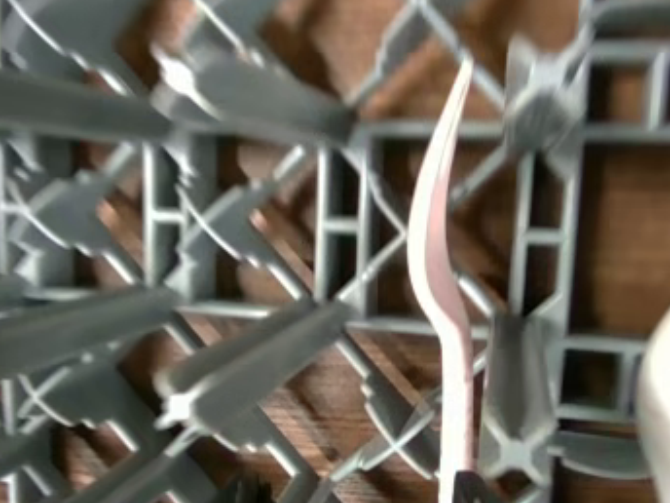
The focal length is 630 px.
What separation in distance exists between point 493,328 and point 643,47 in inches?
2.94

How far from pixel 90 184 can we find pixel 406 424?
111 millimetres

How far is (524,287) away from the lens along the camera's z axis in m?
0.161

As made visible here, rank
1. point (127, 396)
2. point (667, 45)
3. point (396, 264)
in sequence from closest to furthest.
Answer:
point (667, 45) → point (396, 264) → point (127, 396)

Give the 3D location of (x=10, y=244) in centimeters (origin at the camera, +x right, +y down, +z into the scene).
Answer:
(-10.0, -0.2, 19.8)

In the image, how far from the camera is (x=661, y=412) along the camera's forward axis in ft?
0.452

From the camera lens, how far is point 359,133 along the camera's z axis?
16.5 cm

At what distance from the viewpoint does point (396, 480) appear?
0.184 m

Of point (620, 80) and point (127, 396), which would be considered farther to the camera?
point (127, 396)

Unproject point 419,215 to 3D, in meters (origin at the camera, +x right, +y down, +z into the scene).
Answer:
(0.017, -0.007, 0.126)

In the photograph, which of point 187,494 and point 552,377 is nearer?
point 552,377

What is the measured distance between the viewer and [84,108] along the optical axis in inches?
5.79

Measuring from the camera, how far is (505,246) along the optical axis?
164 millimetres

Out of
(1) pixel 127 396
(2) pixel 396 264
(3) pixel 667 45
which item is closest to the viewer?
(3) pixel 667 45

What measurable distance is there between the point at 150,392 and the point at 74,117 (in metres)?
0.099

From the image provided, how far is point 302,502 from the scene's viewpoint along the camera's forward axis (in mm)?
170

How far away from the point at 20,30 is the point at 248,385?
0.122m

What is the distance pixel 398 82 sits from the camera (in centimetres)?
16.8

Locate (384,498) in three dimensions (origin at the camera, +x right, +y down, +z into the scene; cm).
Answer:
(1.5, 7.4, 18.6)

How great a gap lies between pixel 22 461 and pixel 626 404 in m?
0.182

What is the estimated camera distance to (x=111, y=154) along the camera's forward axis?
7.86 inches

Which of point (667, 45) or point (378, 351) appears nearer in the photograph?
point (667, 45)

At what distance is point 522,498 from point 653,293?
6.4cm
